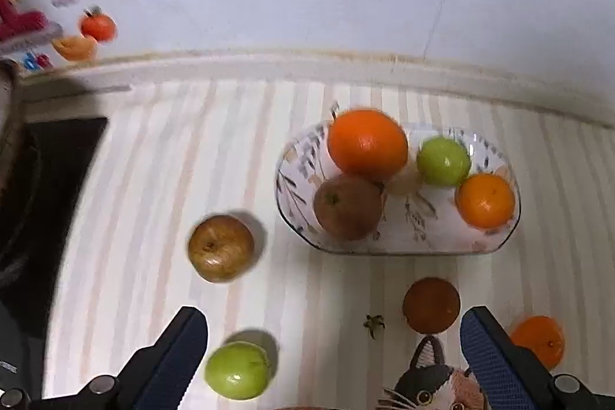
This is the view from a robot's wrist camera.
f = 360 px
Query: Suppose a toss meant for the big orange seen at (366, 144) hit the green apple seen at (236, 368) instead. Did it go wide to the left or right of the target, as seen by the camera?
Result: left
Query: Suppose someone rolled the brownish round fruit seen at (347, 202) directly at the green apple seen at (236, 368). Would it head toward the left or right of the photo?
Result: left
